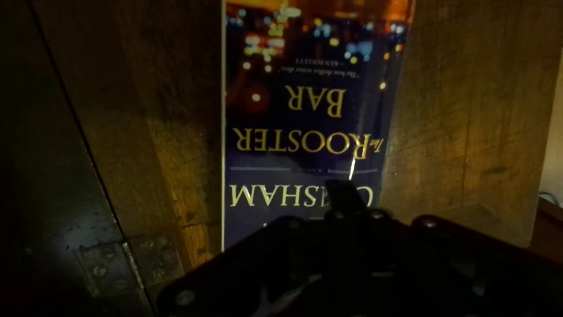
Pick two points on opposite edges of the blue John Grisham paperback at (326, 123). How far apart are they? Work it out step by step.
True span ≈ 9.8 cm
Endpoints: (223, 123), (389, 123)
Apparent span = 389 - 223 = 166 px
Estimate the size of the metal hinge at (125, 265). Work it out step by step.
True span ≈ 6.6 cm
Endpoints: (84, 274), (178, 254)
Apparent span = √((178 - 84)² + (274 - 254)²) = 96 px
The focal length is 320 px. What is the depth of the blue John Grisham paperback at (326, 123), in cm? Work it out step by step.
Distance from the camera = focal length × true span / apparent span = 320 × 9.8 / 166 = 18.9 cm
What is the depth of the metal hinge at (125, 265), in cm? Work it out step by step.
Distance from the camera = focal length × true span / apparent span = 320 × 6.6 / 96 = 22.0 cm
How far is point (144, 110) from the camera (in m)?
0.198
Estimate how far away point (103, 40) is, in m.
0.183
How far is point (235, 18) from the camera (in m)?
0.163
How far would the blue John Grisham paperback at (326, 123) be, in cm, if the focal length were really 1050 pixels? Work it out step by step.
Distance from the camera = focal length × true span / apparent span = 1050 × 9.8 / 166 = 62.0 cm
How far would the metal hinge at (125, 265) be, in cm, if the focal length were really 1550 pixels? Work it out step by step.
Distance from the camera = focal length × true span / apparent span = 1550 × 6.6 / 96 = 106.6 cm
